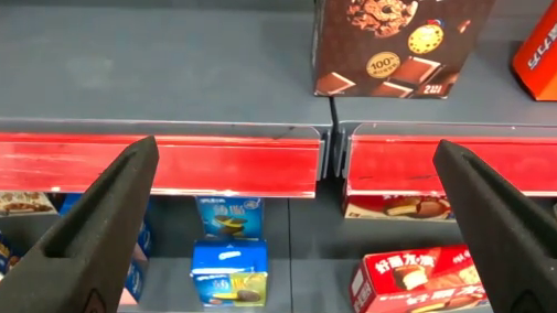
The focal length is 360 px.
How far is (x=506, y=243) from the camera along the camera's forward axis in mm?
88

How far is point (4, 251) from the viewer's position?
48.8 cm

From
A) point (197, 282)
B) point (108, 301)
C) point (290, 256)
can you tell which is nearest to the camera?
point (108, 301)

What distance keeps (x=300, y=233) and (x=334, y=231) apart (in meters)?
0.061

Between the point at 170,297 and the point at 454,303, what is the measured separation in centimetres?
42.6

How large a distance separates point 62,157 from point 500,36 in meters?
0.341

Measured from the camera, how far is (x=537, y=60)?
0.786 ft

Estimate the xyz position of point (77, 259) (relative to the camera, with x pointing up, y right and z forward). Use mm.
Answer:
(-21, -41, 72)

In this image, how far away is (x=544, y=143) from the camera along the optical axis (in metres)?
0.224

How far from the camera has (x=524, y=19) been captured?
31.6cm

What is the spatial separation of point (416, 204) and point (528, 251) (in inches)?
22.27

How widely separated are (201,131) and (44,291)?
17.0cm

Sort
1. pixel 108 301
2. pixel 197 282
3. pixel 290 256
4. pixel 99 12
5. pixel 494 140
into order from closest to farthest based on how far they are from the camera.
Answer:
pixel 108 301
pixel 494 140
pixel 99 12
pixel 197 282
pixel 290 256

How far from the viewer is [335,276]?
0.591 meters

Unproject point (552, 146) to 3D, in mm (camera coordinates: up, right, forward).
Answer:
(6, 170, 225)

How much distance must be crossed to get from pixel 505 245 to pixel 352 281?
49.7cm

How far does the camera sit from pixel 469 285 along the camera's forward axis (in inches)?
18.74

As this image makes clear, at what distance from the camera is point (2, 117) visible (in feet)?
0.751

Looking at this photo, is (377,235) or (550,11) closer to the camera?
(550,11)

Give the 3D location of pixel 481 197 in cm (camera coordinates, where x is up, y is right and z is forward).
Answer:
(-1.1, 5.5, 9.9)

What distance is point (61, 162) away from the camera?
0.225m

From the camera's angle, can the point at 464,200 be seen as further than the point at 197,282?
No

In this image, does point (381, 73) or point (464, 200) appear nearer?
point (464, 200)
